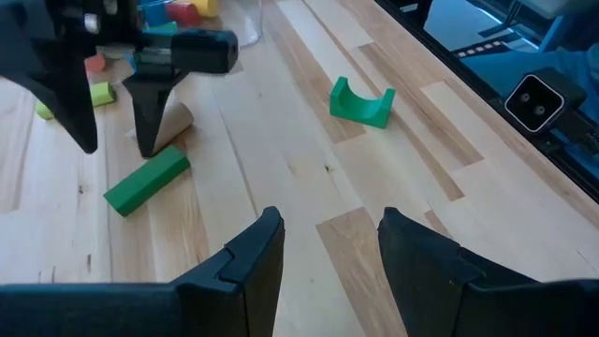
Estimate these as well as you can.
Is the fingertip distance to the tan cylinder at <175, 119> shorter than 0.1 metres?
no
